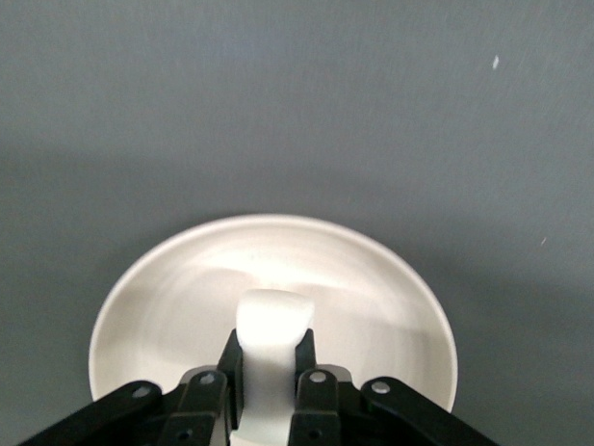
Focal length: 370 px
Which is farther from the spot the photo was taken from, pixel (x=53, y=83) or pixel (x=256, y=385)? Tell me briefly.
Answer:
Pixel (x=53, y=83) is deeper.
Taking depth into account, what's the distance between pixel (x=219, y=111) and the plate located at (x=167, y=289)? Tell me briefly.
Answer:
It comes to 99 millimeters.
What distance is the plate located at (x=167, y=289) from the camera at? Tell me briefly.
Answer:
The depth is 202 millimeters.
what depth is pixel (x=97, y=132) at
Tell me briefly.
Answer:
Its depth is about 192 millimeters.
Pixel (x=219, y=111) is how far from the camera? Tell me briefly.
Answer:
Close to 189 millimeters.
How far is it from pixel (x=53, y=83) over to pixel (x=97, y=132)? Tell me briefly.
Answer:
It comes to 30 millimeters.
